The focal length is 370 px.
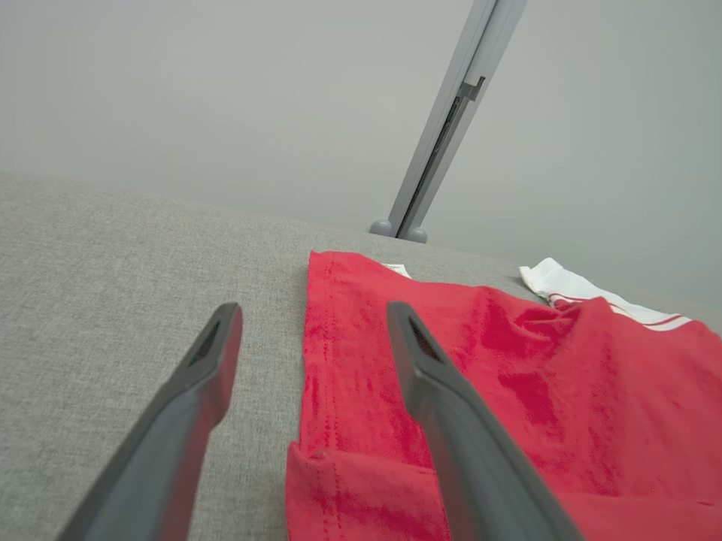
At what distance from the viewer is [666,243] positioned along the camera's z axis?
820 mm

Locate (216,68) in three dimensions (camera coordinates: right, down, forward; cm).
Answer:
(-21.3, -30.0, 52.9)

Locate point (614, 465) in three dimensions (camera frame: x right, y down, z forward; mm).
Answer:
(122, 94, 178)

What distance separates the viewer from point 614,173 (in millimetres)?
713

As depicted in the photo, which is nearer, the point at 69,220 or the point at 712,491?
the point at 712,491

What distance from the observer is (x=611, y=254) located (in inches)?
32.39

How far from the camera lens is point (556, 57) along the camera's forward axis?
1.934 feet

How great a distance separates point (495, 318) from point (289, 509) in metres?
0.18

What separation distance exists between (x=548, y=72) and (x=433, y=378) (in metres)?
0.68

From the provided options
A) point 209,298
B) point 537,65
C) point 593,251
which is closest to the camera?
point 209,298

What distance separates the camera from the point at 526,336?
0.24 metres

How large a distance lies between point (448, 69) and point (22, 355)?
62.8 cm

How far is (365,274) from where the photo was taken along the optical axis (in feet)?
0.83

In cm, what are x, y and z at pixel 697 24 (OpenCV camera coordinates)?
(51.3, -37.6, 58.2)

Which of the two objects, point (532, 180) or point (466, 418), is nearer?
point (466, 418)

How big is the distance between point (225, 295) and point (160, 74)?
48.4cm

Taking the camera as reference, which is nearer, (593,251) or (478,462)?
(478,462)

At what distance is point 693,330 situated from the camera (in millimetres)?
346

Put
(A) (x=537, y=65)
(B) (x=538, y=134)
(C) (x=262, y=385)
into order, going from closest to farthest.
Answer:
(C) (x=262, y=385), (A) (x=537, y=65), (B) (x=538, y=134)

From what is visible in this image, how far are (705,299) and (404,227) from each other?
2.586 ft

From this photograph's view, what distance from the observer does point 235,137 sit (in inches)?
23.20

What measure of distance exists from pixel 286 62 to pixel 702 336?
587mm

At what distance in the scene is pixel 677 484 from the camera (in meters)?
0.18
